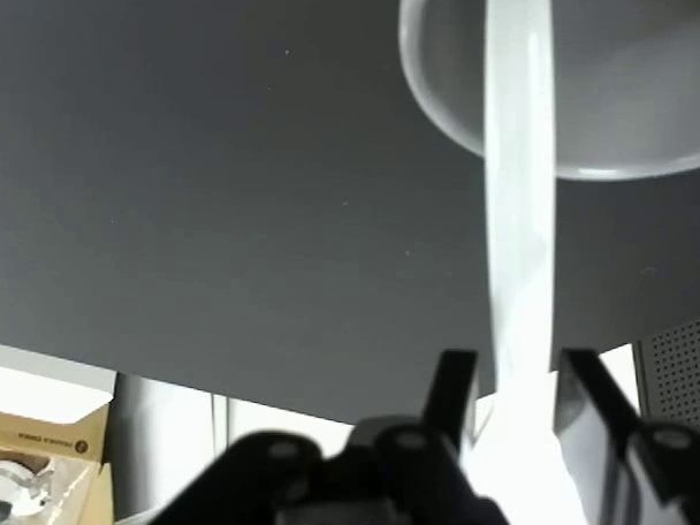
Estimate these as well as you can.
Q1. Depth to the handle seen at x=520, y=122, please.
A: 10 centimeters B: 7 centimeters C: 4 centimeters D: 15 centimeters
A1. D

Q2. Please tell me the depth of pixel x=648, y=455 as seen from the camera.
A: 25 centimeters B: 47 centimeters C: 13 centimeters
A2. C

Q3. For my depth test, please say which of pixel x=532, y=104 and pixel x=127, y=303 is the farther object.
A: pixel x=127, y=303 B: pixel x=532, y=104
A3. A

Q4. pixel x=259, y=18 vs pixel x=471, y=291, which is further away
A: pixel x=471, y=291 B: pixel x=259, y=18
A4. A

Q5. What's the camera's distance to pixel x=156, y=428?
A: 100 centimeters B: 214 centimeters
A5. B

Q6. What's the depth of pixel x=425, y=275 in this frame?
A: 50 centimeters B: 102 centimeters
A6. A

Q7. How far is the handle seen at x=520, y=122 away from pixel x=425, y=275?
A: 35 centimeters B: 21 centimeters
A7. A

